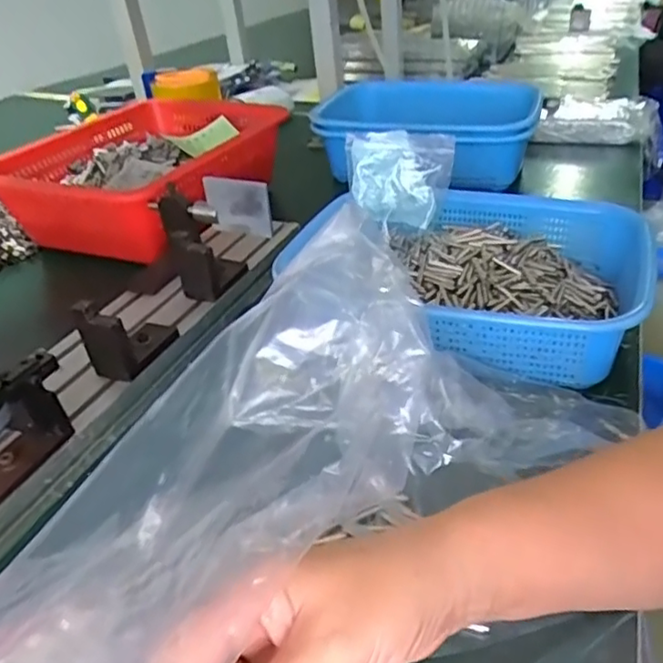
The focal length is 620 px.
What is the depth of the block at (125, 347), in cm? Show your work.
Edges: (71, 308), (176, 339)
Actual size ~ 8.0 cm
Size in pixels = sqrt((176 - 71)**2 + (339 - 308)**2) = 109 px
Distance = focal length * actual size / size in pixels = 620 * 8.0 / 109 = 45.5 cm
